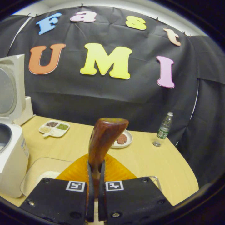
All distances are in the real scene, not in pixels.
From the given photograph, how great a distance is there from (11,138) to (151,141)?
65.3 centimetres

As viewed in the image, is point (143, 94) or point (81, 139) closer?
point (81, 139)

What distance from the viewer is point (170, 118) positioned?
18.20 inches

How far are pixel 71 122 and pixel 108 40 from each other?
74.6 cm

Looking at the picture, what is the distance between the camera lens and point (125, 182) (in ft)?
0.212

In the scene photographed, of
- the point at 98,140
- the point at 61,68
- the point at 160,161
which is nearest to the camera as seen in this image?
the point at 98,140

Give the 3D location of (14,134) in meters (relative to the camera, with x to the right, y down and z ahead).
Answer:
(-0.271, 0.070, 0.171)

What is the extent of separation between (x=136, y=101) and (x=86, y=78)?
399 millimetres

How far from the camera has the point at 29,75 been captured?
52.2cm

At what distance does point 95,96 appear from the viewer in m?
0.671

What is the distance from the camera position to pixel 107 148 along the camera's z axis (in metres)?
0.097

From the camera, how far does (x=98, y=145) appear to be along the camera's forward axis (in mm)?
92

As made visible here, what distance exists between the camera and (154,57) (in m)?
0.642

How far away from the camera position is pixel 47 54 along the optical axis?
20.00 inches

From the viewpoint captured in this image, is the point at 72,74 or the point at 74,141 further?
the point at 72,74

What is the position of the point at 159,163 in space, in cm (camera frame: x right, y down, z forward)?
(23.0, 25.8, 36.9)

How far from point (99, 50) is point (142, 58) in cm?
32.5

